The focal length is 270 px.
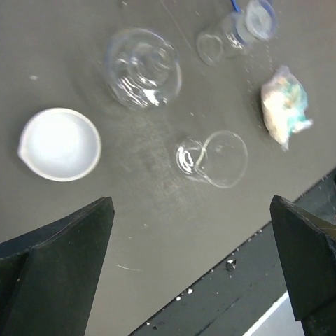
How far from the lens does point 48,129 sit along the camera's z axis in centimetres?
24.9

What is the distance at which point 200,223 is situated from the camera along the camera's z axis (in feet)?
1.13

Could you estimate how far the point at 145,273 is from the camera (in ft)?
1.04

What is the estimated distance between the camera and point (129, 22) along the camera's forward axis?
295mm

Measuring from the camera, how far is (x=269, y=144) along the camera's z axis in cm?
38.8

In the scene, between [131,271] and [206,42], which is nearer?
[131,271]

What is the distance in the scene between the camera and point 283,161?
0.40 metres

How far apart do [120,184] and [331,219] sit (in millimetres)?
374

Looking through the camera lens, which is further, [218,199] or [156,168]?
[218,199]

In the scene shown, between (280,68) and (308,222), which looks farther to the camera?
(280,68)

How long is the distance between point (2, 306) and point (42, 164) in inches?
7.76

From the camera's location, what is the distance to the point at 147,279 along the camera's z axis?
31.8 cm

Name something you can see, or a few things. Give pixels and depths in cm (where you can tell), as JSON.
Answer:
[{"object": "tipped beaker", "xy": [213, 158]}, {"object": "white dish", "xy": [60, 144], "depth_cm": 25.6}, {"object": "upright beaker", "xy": [144, 67]}, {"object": "small beaker", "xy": [217, 42]}]

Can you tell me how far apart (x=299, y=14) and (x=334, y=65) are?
11.0 centimetres

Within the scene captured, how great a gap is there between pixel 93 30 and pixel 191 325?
0.36 metres

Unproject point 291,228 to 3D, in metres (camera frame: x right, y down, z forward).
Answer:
(0.053, 0.026, 0.114)

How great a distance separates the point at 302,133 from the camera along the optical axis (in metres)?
0.42

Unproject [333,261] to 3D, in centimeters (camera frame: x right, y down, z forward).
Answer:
(5.0, 2.9, 7.9)
